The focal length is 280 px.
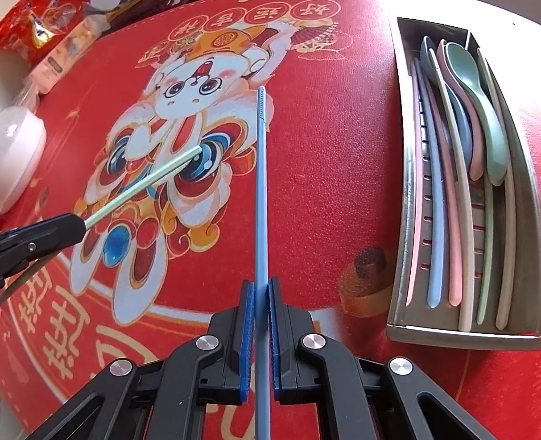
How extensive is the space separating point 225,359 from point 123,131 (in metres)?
0.305

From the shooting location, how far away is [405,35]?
211 millimetres

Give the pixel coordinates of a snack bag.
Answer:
[37, 28]

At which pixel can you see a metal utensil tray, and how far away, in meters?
(408, 176), 0.132 meters

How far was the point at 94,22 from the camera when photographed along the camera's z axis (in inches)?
21.05

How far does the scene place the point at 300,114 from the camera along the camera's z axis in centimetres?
22.1

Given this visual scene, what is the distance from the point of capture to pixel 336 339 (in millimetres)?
147

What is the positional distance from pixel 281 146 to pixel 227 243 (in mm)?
86

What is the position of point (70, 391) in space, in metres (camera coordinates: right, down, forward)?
(-0.186, 0.161, 0.169)

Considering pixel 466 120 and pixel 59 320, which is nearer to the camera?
pixel 466 120

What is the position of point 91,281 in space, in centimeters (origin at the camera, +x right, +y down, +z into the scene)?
(-16.3, 5.6, 21.0)

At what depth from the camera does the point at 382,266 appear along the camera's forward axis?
157 millimetres

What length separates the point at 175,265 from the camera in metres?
0.194

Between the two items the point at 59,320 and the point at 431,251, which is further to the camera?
the point at 59,320

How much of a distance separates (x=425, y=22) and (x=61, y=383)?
19.89 inches

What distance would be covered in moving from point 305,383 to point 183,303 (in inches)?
5.31

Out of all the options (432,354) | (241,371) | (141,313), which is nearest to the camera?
(241,371)

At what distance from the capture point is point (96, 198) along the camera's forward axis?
0.250 m

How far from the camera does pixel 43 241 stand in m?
0.117

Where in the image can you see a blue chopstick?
[262, 194]

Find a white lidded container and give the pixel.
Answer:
(8, 155)

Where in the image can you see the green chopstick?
(148, 184)

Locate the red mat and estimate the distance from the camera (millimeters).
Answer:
(353,176), 186 millimeters
